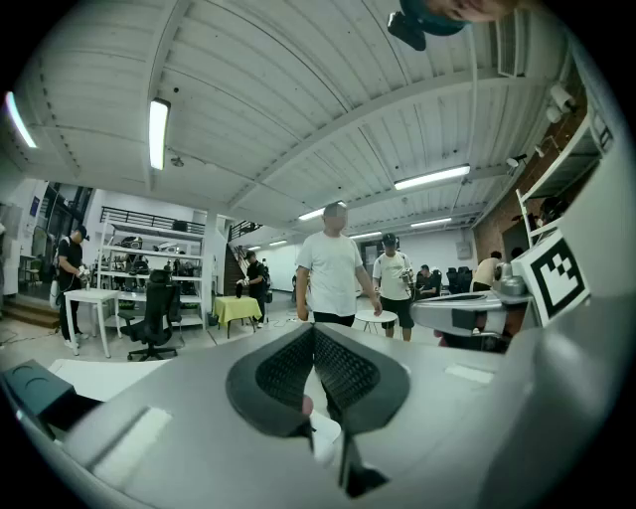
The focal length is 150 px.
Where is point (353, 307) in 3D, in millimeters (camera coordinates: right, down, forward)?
(320, 457, 1150)

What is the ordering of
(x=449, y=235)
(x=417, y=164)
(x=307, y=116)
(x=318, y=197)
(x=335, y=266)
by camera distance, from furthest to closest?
(x=449, y=235)
(x=318, y=197)
(x=417, y=164)
(x=307, y=116)
(x=335, y=266)

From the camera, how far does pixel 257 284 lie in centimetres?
306.7

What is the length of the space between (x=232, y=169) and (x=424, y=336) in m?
4.52

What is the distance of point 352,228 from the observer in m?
5.83

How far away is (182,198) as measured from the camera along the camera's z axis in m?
2.67

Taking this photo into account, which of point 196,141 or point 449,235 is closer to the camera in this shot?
point 196,141

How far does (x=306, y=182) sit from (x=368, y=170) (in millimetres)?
1204

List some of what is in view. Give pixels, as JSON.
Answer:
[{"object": "box", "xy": [30, 389]}]

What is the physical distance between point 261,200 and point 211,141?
1942mm

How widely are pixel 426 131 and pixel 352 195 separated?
2061 millimetres

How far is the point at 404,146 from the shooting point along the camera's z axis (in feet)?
5.77

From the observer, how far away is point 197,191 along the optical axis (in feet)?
9.10

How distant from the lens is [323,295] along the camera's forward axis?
1116 mm

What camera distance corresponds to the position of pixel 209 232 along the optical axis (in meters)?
3.14

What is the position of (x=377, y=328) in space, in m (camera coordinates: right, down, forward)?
(1.287, 1.572, 2.715)

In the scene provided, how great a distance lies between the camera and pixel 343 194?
3.29 meters

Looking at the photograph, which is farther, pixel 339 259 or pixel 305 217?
pixel 305 217
